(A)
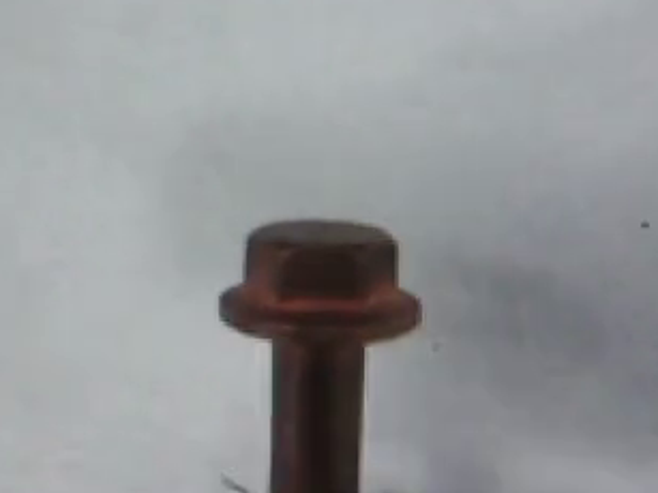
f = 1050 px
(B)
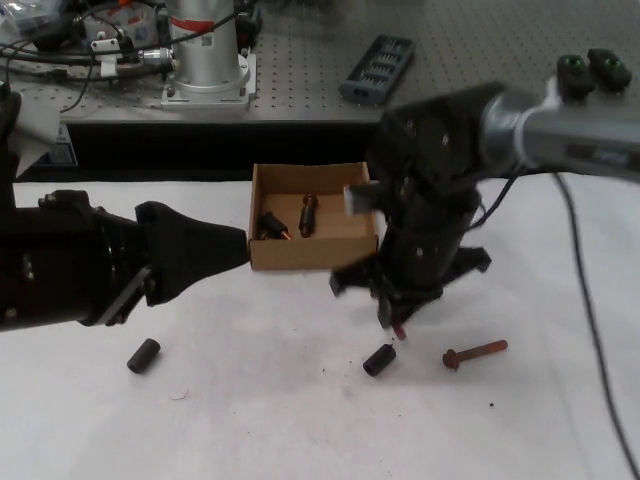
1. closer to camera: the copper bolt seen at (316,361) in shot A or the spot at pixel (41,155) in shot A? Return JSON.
{"answer": "copper bolt seen at (316,361) in shot A"}
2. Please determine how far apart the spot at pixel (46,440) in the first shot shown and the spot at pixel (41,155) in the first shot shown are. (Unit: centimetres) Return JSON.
{"answer_cm": 4.4}
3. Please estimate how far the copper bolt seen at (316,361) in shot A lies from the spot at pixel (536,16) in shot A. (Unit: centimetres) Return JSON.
{"answer_cm": 5.5}
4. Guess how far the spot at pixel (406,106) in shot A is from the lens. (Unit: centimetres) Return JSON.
{"answer_cm": 13.3}
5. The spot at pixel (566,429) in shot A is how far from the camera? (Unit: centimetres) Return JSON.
{"answer_cm": 14.5}
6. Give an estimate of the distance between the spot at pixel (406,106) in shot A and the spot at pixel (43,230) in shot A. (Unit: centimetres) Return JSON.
{"answer_cm": 5.3}
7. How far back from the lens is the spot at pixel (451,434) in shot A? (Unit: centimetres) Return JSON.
{"answer_cm": 14.7}
